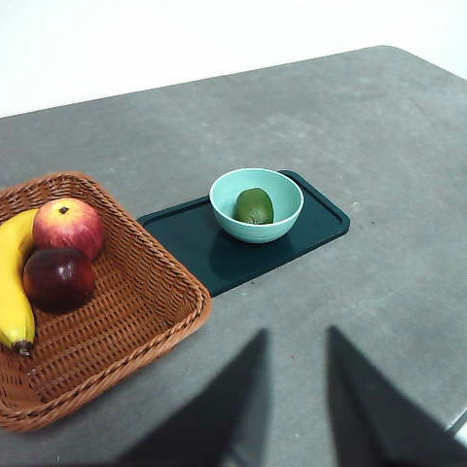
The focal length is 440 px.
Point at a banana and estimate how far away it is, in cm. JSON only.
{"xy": [2, 286], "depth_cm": 42.1}
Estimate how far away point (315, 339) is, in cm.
48.5
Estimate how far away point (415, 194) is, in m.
0.715
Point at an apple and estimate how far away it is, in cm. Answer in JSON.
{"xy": [69, 227], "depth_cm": 45.9}
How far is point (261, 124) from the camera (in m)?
0.816
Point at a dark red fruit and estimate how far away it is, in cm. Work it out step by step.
Position in the image: (59, 278)
Opposite edges: (58, 248), (58, 312)
Size in pixels = 312 - 248 = 64 px
True size ≈ 6.6 cm
Depth = focal length × true size / size in pixels = 440 × 6.6 / 64 = 45.4 cm
